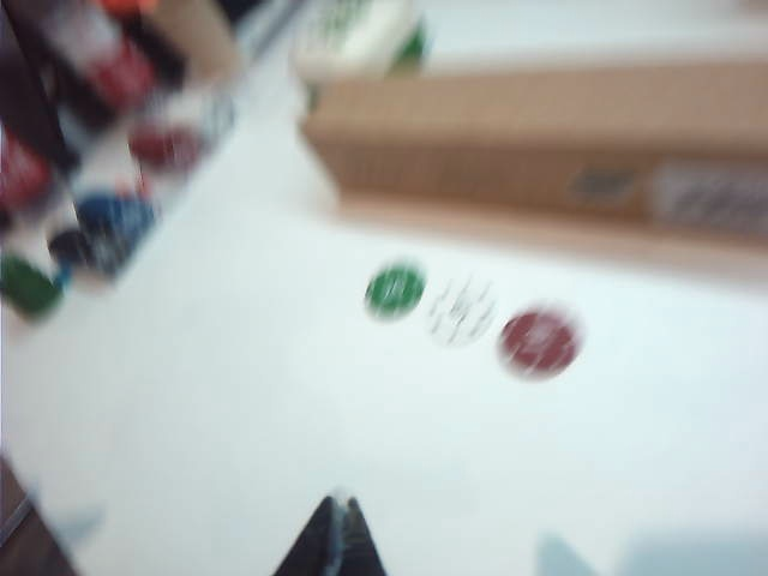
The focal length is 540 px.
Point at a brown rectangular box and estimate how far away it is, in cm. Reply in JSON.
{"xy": [663, 144], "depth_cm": 24.1}
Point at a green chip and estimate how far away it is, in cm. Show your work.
Position in the image: (393, 294)
Edges: (373, 313), (416, 270)
Apparent size = sqrt((416 - 373)^2 + (313 - 270)^2) = 61 px
Actual size ≈ 3.9 cm
Depth = focal length * actual size / apparent size = 540 * 3.9 / 61 = 34.5 cm
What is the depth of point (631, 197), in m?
0.270
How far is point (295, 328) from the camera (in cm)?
35.8
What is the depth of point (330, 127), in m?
0.361
